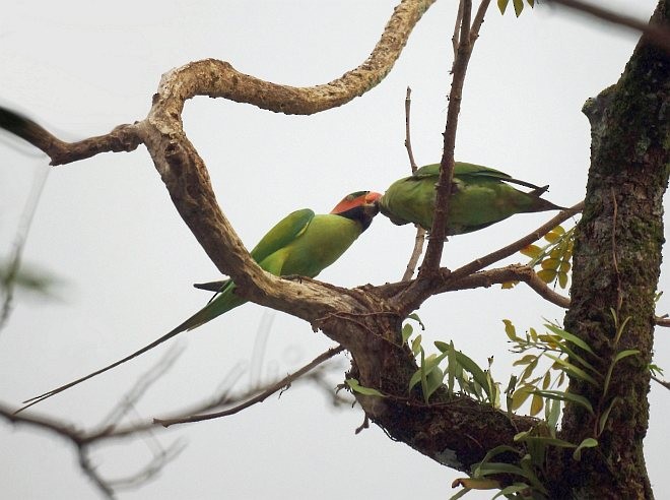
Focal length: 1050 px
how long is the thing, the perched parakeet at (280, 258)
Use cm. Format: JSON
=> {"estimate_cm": 41.4}
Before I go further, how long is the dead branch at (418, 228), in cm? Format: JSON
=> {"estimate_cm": 19.2}
